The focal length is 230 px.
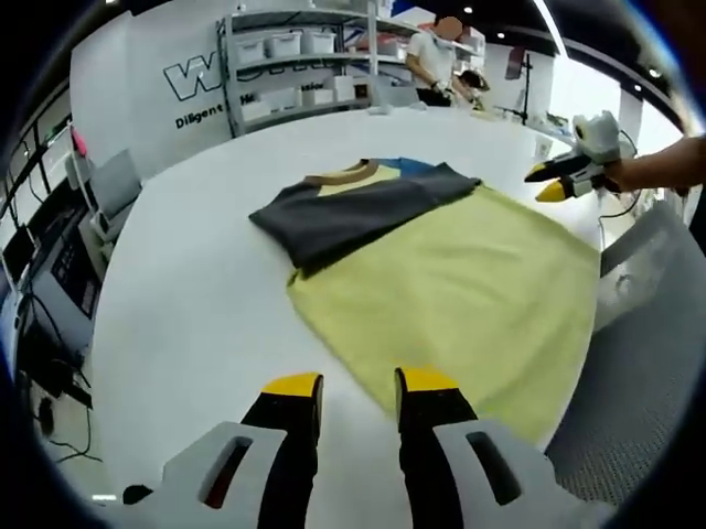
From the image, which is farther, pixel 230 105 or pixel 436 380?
pixel 230 105

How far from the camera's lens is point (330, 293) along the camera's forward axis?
19.8 centimetres

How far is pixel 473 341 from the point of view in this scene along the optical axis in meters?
0.158

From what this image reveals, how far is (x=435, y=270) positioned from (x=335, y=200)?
0.161 m

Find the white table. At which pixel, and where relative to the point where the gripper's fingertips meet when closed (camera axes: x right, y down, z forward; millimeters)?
[186, 309], offset (-171, -5, 65)

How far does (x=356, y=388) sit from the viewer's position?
14.1 cm

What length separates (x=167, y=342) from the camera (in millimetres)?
160

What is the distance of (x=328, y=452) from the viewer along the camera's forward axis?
10.9cm

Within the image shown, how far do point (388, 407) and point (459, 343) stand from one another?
2.80 inches

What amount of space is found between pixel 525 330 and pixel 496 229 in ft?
0.482

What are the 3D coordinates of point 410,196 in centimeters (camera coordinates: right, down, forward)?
(7.2, -9.1, 29.9)

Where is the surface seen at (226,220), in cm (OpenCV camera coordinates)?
(-19.1, -6.4, 30.1)

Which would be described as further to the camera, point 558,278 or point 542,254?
point 542,254

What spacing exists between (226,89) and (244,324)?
8.826 ft

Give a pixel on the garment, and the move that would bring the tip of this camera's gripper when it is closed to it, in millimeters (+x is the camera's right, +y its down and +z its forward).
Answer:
(442, 292), offset (77, -26, 69)

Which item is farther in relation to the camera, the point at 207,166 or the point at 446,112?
the point at 446,112

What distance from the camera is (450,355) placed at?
0.152 m

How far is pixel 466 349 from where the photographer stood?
0.153 metres

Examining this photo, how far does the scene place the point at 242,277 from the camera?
220mm
